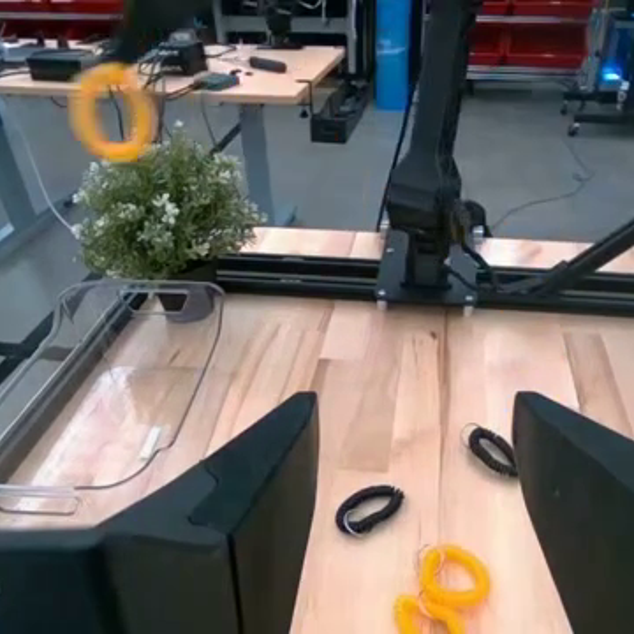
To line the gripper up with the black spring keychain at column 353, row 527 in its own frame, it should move 23 millimetres left and 261 millimetres down.
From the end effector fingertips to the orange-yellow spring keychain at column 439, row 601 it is 358 millimetres.
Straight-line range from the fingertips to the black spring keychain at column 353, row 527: 386 millimetres.
